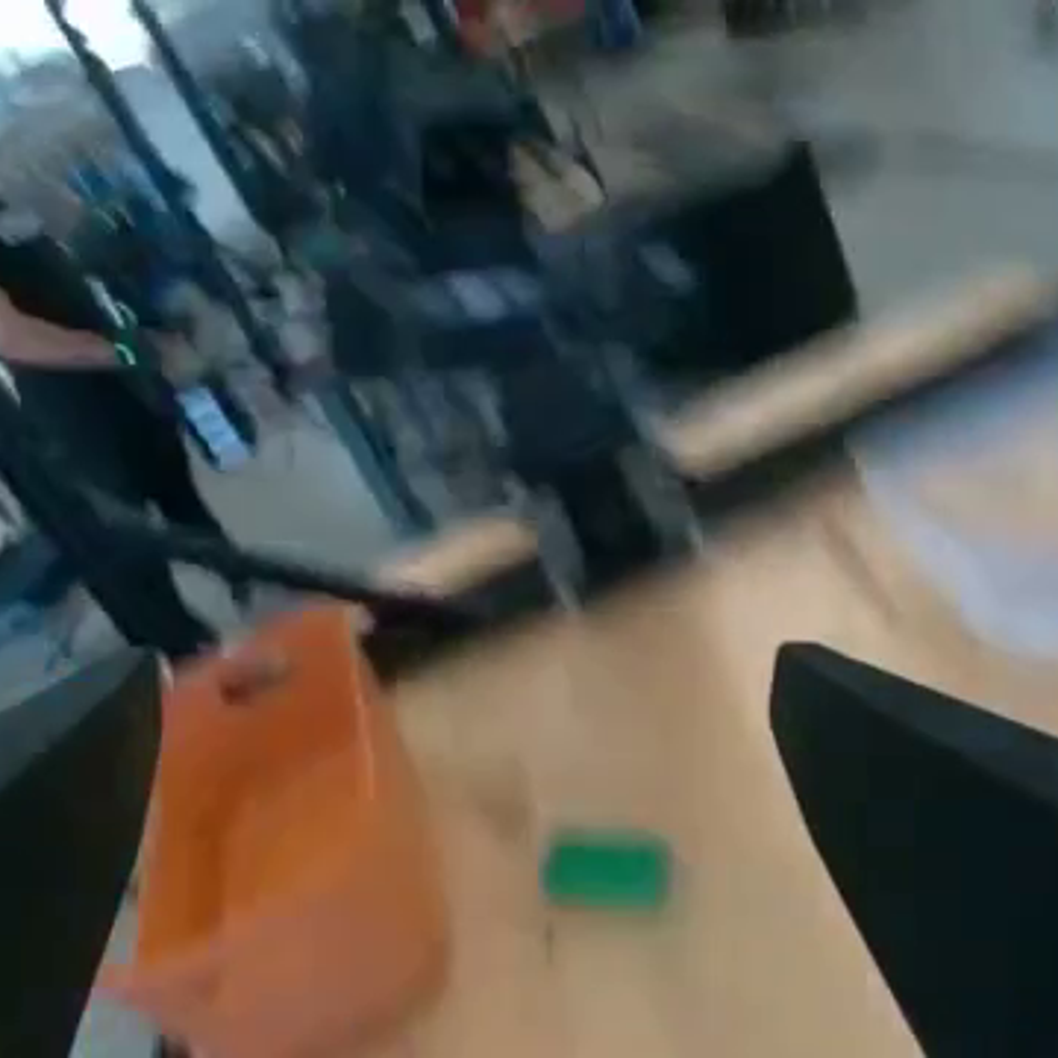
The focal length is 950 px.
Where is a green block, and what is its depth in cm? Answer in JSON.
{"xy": [609, 865], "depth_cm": 51.3}
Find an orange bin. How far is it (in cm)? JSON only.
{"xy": [289, 906], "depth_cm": 43.6}
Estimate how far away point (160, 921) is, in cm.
57.1
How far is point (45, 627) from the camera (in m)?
2.64
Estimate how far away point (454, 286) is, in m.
0.38
